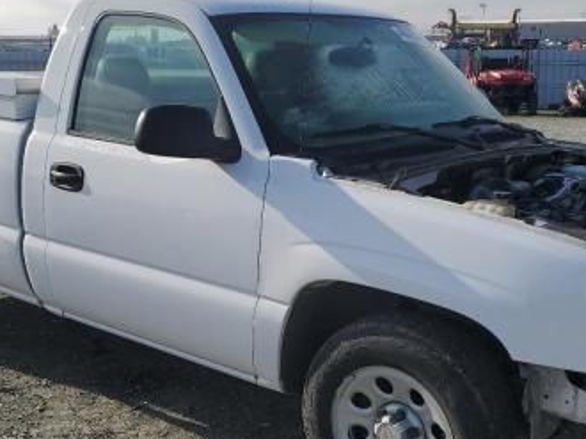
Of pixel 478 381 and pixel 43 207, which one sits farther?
pixel 43 207

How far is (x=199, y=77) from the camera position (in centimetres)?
392

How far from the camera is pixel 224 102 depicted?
12.3 ft

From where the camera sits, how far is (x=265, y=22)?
4.12 metres

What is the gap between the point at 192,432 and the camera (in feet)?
14.1

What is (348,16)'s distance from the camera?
15.0 feet

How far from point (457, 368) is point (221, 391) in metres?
1.92

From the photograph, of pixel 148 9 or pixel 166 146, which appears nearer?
pixel 166 146

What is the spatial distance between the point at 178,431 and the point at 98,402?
0.53 m

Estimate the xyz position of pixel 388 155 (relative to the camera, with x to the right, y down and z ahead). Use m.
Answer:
(0.39, -0.26, 3.81)

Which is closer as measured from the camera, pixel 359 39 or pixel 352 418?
pixel 352 418

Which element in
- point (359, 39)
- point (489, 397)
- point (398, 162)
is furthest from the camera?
point (359, 39)

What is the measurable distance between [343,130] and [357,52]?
0.61 meters

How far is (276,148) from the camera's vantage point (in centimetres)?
362

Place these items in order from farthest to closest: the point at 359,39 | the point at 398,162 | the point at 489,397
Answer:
the point at 359,39 > the point at 398,162 > the point at 489,397

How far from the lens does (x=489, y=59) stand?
26.6 metres

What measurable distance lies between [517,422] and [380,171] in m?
1.09

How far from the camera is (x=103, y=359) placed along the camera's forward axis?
5173mm

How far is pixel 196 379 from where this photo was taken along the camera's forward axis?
193 inches

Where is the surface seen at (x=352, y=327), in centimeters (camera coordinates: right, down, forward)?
(22, 40, 343)

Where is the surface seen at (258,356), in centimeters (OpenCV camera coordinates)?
(-14, 55, 369)

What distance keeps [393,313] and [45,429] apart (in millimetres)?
1881

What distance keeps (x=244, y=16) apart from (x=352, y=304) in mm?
1348
